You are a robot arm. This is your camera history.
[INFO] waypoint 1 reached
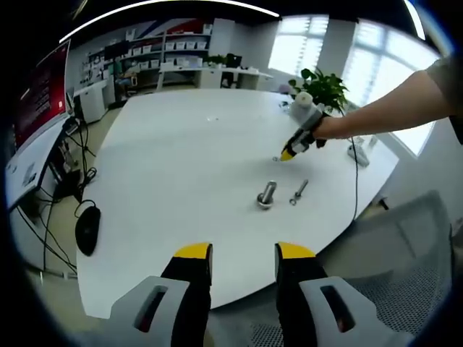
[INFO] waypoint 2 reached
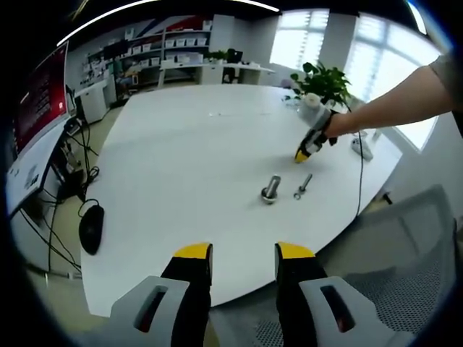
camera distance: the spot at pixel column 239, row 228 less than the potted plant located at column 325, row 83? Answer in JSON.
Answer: {"value": true}
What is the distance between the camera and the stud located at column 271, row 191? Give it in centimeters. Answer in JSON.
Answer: {"value_cm": 30.3}
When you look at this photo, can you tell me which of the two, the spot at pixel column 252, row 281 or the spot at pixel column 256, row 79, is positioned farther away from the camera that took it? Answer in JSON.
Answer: {"value": "spot at pixel column 256, row 79"}
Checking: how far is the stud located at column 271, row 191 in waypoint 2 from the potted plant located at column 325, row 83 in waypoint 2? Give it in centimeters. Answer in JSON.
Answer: {"value_cm": 84.3}
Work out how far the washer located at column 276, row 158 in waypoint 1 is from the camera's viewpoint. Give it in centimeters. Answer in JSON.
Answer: {"value_cm": 47.0}
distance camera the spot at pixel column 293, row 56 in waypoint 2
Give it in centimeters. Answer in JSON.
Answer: {"value_cm": 274.7}
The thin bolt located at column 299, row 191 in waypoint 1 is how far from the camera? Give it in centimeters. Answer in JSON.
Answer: {"value_cm": 36.0}
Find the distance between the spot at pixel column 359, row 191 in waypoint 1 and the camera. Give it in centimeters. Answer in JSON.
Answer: {"value_cm": 43.6}
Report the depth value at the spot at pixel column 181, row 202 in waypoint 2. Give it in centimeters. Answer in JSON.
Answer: {"value_cm": 29.6}
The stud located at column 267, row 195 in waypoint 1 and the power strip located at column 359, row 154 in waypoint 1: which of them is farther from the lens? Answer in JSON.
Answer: {"value": "power strip"}
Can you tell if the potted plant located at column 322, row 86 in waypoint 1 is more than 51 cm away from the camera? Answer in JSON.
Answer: {"value": true}
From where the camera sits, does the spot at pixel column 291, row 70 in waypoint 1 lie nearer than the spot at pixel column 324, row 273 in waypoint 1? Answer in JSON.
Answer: {"value": false}
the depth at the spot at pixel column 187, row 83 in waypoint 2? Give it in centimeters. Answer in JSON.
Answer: {"value_cm": 379.4}
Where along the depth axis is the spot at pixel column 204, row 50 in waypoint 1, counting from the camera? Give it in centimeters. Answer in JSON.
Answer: {"value_cm": 378.2}
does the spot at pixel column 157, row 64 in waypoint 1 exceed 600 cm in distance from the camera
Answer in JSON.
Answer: {"value": false}
